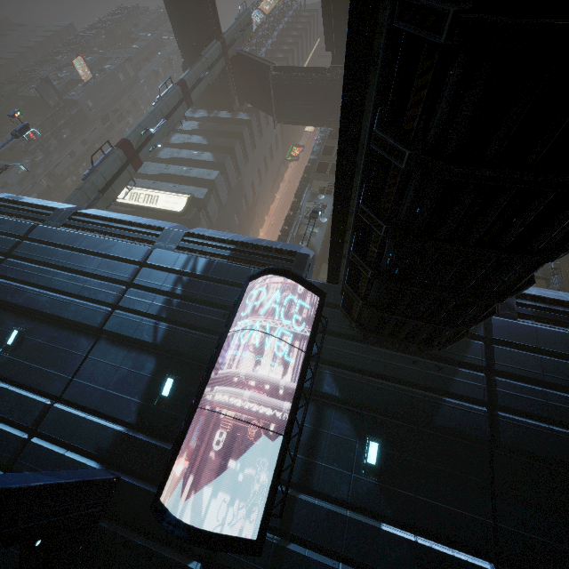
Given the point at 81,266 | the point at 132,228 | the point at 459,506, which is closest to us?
the point at 459,506

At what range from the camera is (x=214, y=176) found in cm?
3166

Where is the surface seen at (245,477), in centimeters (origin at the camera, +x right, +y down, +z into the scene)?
(-96, 482, 709)

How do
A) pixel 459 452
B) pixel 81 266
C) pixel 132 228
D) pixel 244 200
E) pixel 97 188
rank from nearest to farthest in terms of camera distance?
pixel 459 452 < pixel 81 266 < pixel 132 228 < pixel 97 188 < pixel 244 200

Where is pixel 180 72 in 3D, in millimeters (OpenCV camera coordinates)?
(-23259, -47211, 63344)

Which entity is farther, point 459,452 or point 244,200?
point 244,200

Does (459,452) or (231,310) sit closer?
(459,452)

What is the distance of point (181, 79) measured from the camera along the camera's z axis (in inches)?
981

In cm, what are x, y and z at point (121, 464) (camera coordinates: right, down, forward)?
(-428, 473, 747)

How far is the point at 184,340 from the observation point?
915cm

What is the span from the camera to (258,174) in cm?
4450

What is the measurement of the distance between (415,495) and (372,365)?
3106mm

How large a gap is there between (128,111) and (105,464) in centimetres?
6089

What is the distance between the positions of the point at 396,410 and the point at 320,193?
2420cm

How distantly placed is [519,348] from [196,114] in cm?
4395

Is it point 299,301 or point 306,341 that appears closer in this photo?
point 306,341

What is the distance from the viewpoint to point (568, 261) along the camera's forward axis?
82.0 feet

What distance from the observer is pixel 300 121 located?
3247 cm

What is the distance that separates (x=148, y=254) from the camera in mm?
11266

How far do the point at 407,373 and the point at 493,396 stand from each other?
2222mm

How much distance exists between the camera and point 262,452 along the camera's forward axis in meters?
7.53

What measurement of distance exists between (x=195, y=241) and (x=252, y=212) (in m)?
33.6

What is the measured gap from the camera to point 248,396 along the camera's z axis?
8281 millimetres
